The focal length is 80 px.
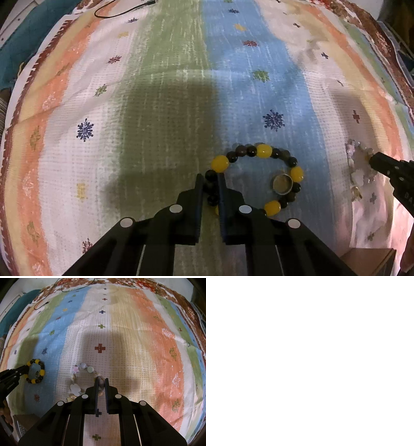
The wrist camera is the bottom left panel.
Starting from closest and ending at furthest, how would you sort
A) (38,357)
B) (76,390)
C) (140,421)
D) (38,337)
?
(140,421) → (76,390) → (38,357) → (38,337)

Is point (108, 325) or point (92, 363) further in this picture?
point (108, 325)

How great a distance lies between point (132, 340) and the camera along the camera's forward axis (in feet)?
0.503

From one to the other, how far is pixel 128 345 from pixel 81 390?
0.121 m

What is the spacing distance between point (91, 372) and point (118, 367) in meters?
0.047

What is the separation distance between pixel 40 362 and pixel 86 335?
0.422 ft

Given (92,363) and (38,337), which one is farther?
(38,337)

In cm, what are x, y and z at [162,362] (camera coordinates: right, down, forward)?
(13.1, 0.1, 13.7)

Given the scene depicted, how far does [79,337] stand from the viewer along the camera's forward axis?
0.159 meters

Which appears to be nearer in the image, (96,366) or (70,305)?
(96,366)

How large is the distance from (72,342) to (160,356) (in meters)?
0.195

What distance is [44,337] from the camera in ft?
0.561

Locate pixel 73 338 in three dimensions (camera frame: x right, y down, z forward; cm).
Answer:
(-6.5, -5.4, 16.0)

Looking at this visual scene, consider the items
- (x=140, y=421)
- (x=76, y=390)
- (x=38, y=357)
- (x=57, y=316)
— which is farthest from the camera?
(x=57, y=316)

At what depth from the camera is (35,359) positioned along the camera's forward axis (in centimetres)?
15.0

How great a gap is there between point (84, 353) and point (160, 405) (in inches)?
7.20

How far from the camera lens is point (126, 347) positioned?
0.483ft

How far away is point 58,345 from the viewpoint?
0.157 metres

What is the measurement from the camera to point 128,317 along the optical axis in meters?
0.177

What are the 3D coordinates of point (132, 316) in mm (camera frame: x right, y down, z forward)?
(81, -126, 180)

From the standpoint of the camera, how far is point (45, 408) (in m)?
0.113

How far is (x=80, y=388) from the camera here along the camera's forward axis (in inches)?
4.95

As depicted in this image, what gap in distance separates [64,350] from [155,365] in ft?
0.625
